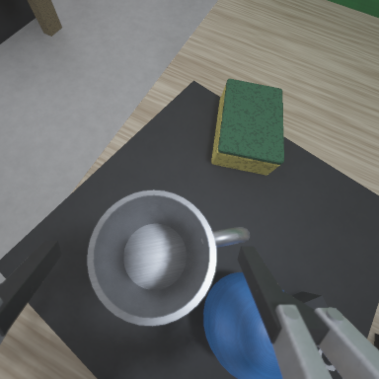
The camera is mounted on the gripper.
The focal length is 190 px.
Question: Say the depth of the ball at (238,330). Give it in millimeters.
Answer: 119 mm

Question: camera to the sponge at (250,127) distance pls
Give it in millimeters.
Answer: 214 mm

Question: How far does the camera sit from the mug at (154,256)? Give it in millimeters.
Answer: 178 mm

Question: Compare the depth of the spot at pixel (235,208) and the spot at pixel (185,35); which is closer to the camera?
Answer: the spot at pixel (235,208)

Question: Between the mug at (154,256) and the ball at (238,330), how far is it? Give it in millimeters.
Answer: 89 mm

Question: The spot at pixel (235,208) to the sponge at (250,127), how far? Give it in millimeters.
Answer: 89 mm

